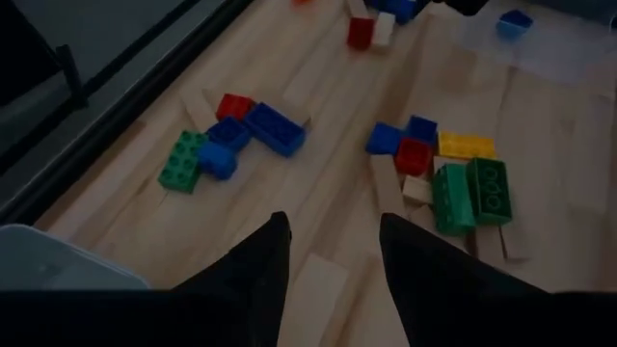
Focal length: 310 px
<question>How long is the green block @ (x=455, y=220) in actual size, in centimetres? Tell me briefly.</question>
<answer>Best guess, 6.9 centimetres.</answer>
<question>How far back from the lens is the tan wooden block @ (x=416, y=187), in centimetres? Tell me briefly.</question>
<answer>The depth is 32.5 centimetres.</answer>
<question>What distance is the green brick @ (x=178, y=176) from the camera at, in centimetres? Tell me briefly.</question>
<answer>The green brick @ (x=178, y=176) sits about 31.1 centimetres away.</answer>
